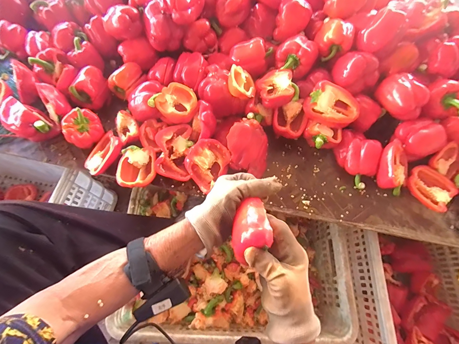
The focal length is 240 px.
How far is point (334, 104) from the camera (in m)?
0.53
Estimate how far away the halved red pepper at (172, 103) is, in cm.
55.0
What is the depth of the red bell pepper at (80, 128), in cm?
55.3
